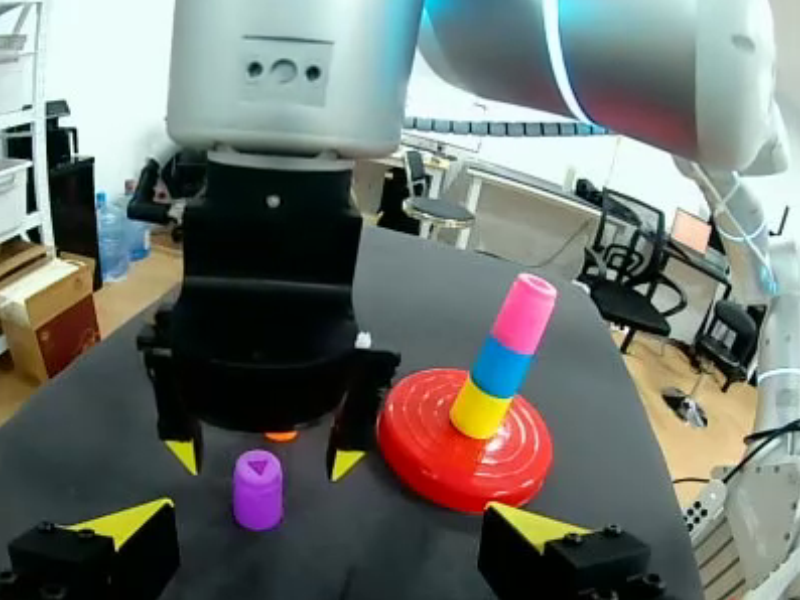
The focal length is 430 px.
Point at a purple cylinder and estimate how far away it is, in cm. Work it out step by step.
Position in the image: (258, 490)
Opposite edges: (232, 490), (285, 490)
Apparent size = 285 − 232 = 53 px
Actual size ≈ 3.9 cm
Depth = focal length × actual size / apparent size = 430 × 3.9 / 53 = 31.6 cm
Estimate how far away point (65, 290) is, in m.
1.354
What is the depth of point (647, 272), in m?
2.060
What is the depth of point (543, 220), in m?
2.614
